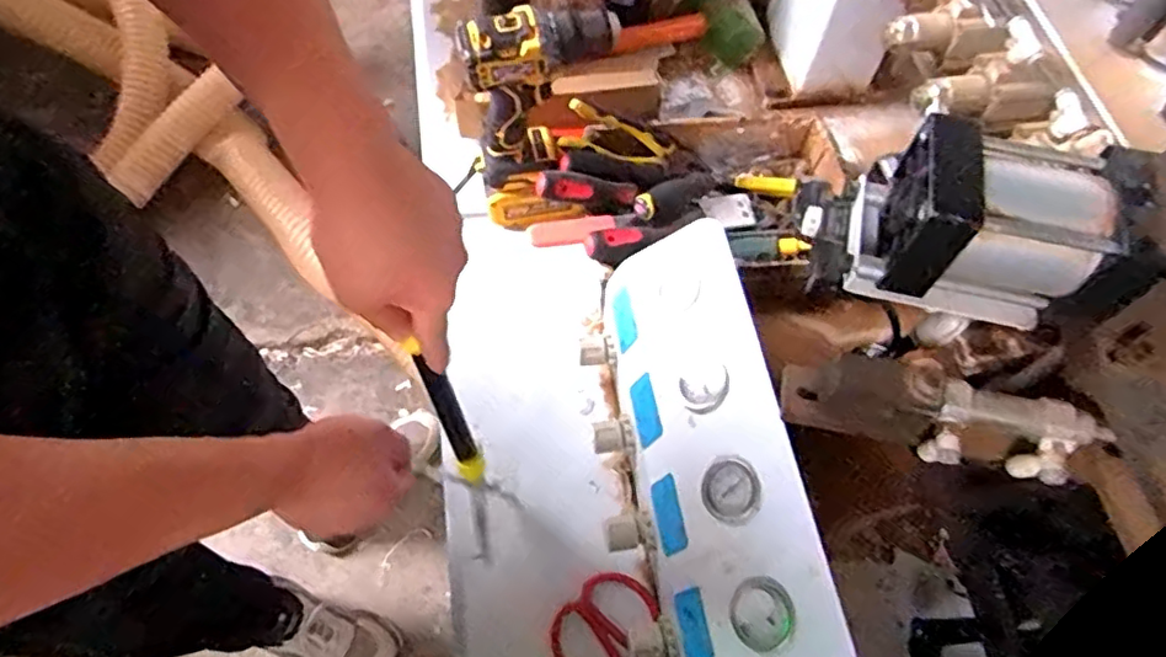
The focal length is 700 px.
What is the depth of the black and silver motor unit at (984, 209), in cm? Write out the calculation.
Opposite edges: (856, 194), (1122, 252)
Actual size ≈ 15.4 cm
Size in pixels = √((1122 - 856)² + (252 - 194)²) = 272 px
Distance = focal length × actual size / size in pixels = 700 × 15.4 / 272 = 39.6 cm
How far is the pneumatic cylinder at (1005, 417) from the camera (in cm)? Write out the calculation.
Opposite edges: (941, 405), (1115, 440)
Actual size ≈ 10.2 cm
Size in pixels = √((1115 - 941)² + (440 - 405)²) = 177 px
Distance = focal length × actual size / size in pixels = 700 × 10.2 / 177 = 40.3 cm
